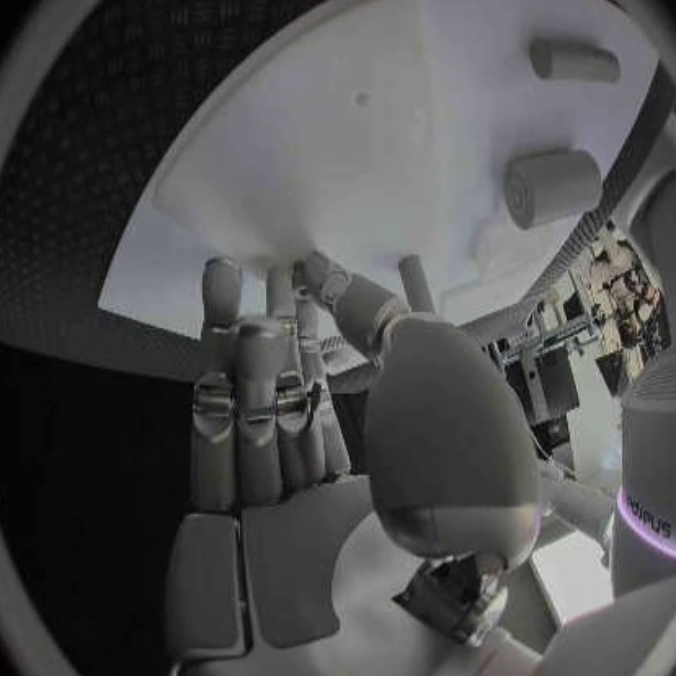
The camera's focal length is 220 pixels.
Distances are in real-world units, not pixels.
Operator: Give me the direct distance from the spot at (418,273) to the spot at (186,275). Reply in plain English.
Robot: The actual distance between the spot at (418,273) and the spot at (186,275) is close to 14.9 centimetres.
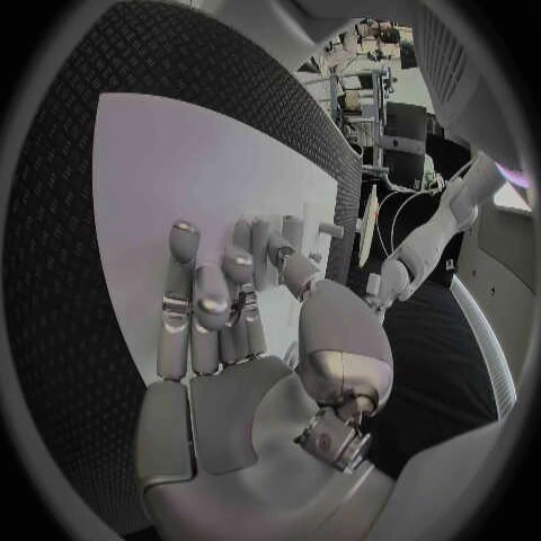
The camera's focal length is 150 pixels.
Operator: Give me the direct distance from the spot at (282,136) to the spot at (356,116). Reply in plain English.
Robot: The actual distance between the spot at (282,136) and the spot at (356,116) is close to 128.5 centimetres.
